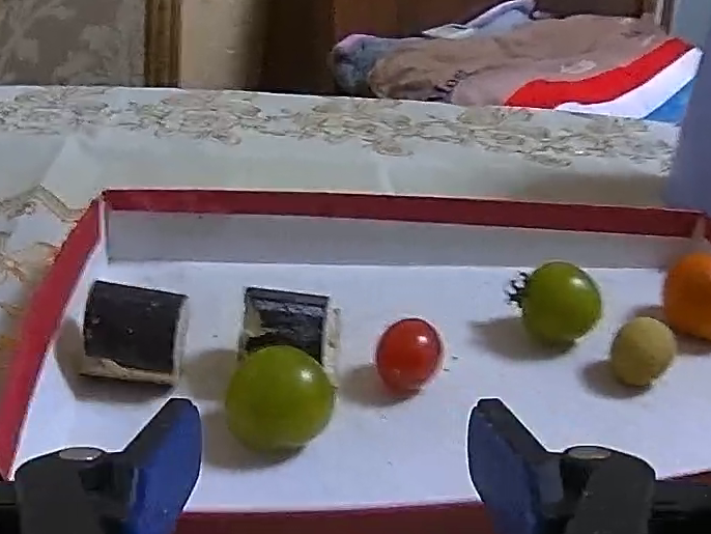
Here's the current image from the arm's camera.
To slide the green tomato at (x=282, y=398) toward the green fruit at (x=645, y=346), which way do I push it, right or left, from the camera's view?
Answer: right
If a grasp were aimed at the exact centre of this view, on which side of the gripper would the green fruit at (x=645, y=346) be, right or left?
Answer: right
